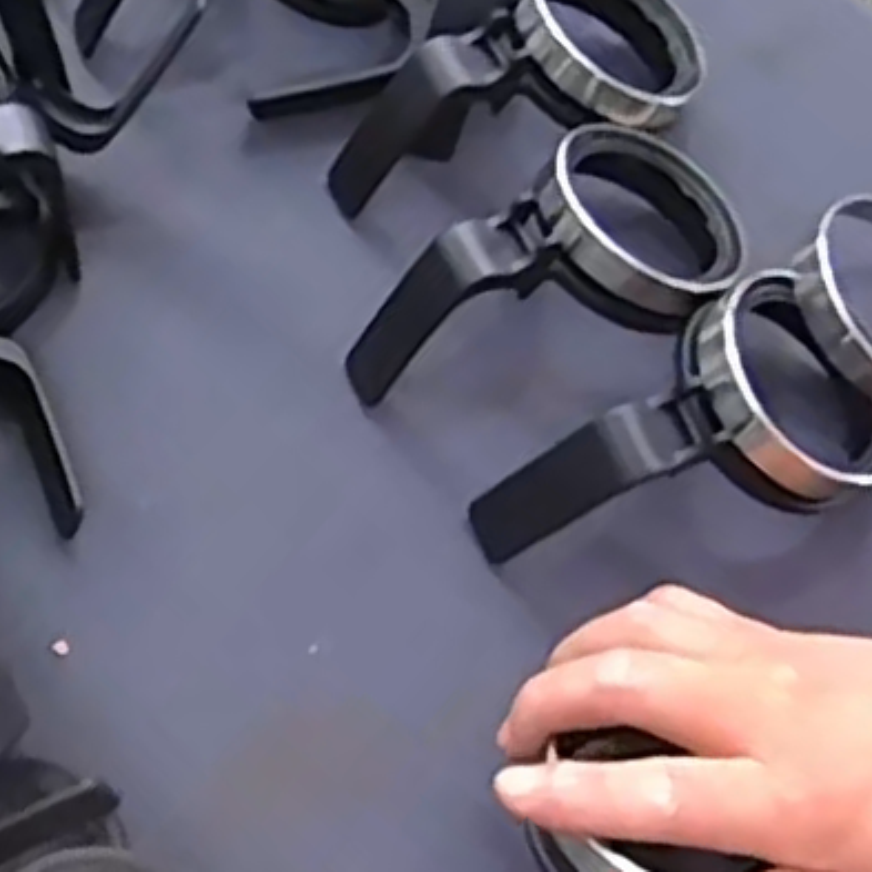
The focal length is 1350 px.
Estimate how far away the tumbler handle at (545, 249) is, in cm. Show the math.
Edges: (365, 406), (687, 156)
True size ≈ 13.5 cm
Apparent size = sqrt((687 - 365)^2 + (406 - 156)^2) = 408 px
Distance from the camera = focal length * true size / apparent size = 1350 * 13.5 / 408 = 44.7 cm
